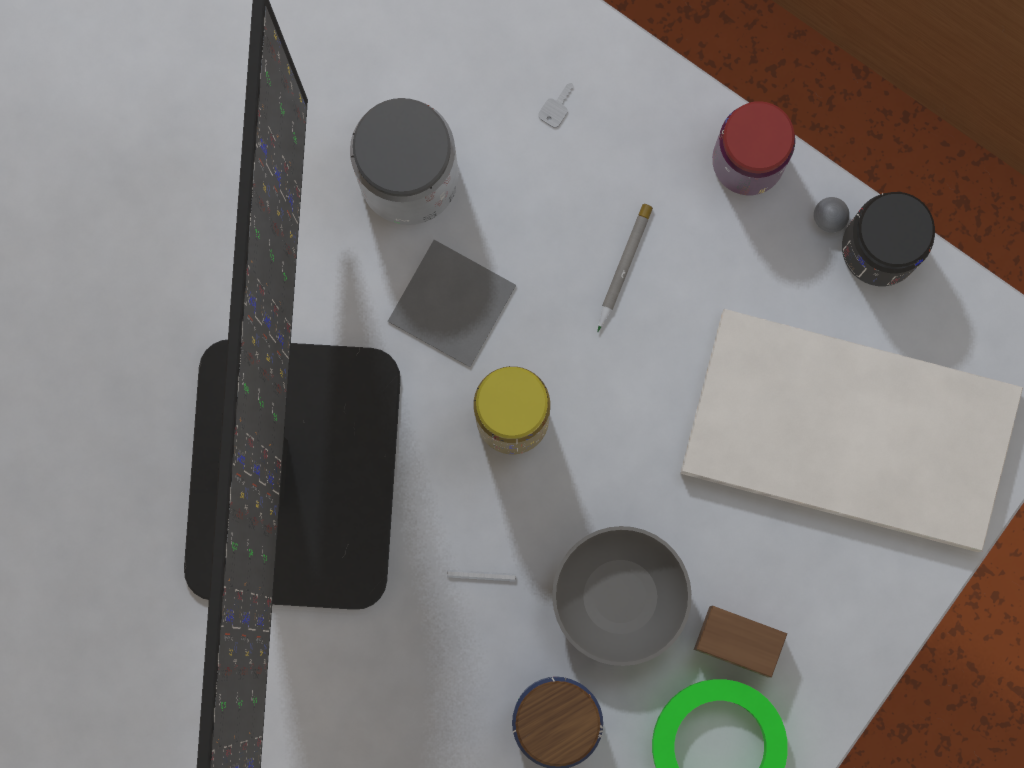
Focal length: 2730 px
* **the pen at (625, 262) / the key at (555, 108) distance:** 0.15 m
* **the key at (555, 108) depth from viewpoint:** 2.33 m
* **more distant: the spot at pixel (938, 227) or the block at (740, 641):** the spot at pixel (938, 227)
